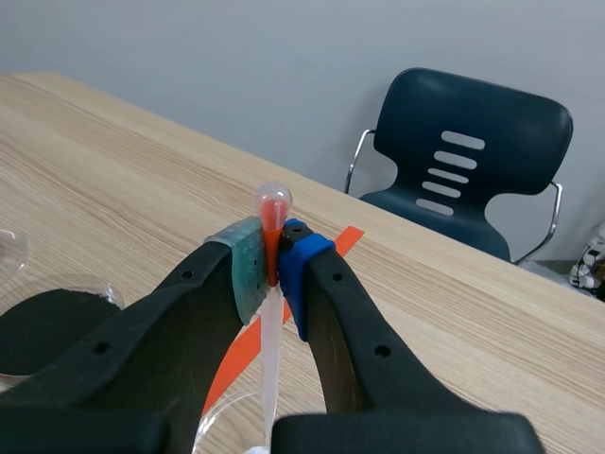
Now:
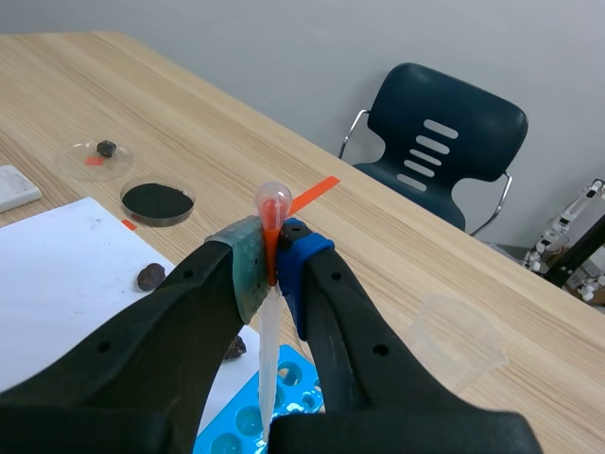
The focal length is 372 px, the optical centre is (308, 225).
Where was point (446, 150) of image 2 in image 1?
[473, 164]
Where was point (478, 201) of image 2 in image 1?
[509, 217]
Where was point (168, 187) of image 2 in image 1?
[82, 293]
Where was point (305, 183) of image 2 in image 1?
hidden
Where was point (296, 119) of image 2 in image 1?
[289, 151]
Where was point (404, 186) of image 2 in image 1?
[425, 213]
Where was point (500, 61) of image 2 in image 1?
[519, 54]
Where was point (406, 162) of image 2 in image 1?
[424, 184]
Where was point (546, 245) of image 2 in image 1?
[596, 256]
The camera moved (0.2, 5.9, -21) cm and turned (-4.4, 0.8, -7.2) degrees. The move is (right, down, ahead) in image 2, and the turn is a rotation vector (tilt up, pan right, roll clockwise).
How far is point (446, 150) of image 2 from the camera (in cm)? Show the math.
In image 1: (473, 164)
Lens distortion: small
Without the rotation = (473, 164) rotated by (4.4, -0.8, 7.2) degrees = (477, 156)
Parallax in x = 477 − 446 = 31 px
Pixels from centre = 477 − 308 = 169 px
Depth = (focal length × move right − pixels from centre × move ahead) / parallax = (372 × 0.2 − 169 × (-21)) / 31 = (74.4 − (-3549)) / 31 = 3623.4 / 31 = 116.9 cm
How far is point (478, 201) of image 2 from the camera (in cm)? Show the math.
In image 1: (509, 217)
Lens distortion: small
Without the rotation = (509, 217) rotated by (4.4, -0.8, 7.2) degrees = (504, 213)
Parallax in x = 504 − 478 = 26 px
Pixels from centre = 504 − 308 = 196 px
Depth = (focal length × move right − pixels from centre × move ahead) / parallax = (372 × 0.2 − 196 × (-21)) / 26 = (74.4 − (-4116)) / 26 = 4190.4 / 26 = 161.2 cm
